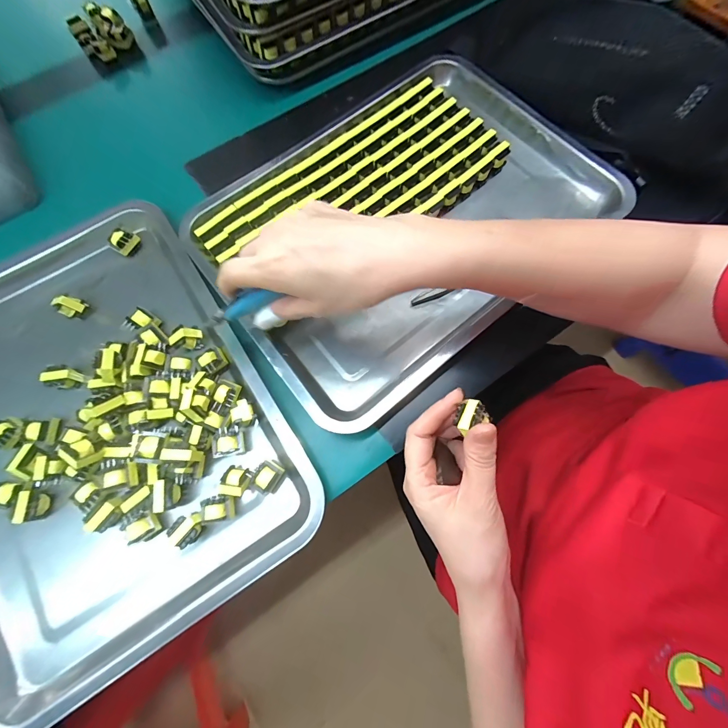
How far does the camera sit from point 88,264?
356 millimetres

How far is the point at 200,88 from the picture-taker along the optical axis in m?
0.47

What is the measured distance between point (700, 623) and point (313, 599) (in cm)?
136.0

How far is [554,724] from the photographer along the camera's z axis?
0.612ft

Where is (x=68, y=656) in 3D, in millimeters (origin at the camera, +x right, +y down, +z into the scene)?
(-230, 227, 254)

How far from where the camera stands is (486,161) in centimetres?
35.9

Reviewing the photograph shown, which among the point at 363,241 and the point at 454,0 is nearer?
the point at 363,241

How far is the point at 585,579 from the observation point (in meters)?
0.21

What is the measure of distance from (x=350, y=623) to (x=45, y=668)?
4.219 feet

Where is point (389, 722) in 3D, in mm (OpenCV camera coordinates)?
(90, 1246, 1138)

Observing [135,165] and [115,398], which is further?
[135,165]

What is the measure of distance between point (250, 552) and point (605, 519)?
267mm

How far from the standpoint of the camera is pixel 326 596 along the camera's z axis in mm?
1260

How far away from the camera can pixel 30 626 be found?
10.21 inches

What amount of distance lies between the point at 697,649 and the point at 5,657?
17.57 inches

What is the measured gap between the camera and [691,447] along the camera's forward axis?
205mm

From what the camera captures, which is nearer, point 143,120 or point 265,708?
point 143,120

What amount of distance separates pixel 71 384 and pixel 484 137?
497 millimetres

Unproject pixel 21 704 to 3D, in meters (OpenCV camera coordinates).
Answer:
(-0.248, 0.246, 0.236)

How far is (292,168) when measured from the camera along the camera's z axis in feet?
1.18

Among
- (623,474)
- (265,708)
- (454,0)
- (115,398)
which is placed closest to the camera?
(623,474)

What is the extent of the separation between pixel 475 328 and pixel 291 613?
1316mm

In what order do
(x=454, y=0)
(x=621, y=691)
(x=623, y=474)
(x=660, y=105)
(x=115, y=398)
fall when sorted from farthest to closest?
(x=454, y=0), (x=660, y=105), (x=115, y=398), (x=623, y=474), (x=621, y=691)
